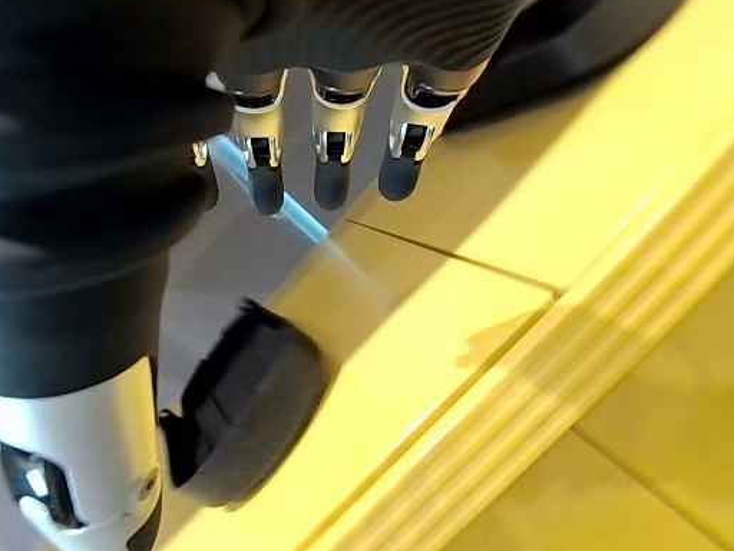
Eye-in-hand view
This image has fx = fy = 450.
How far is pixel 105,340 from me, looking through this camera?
About 6.0 centimetres.
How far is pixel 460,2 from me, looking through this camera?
About 7.9 centimetres.
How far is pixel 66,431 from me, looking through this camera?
About 6.5 centimetres.
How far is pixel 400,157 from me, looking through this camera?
About 18.0 centimetres.
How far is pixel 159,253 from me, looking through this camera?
About 5.9 centimetres.
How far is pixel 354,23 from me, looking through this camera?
About 7.7 centimetres.
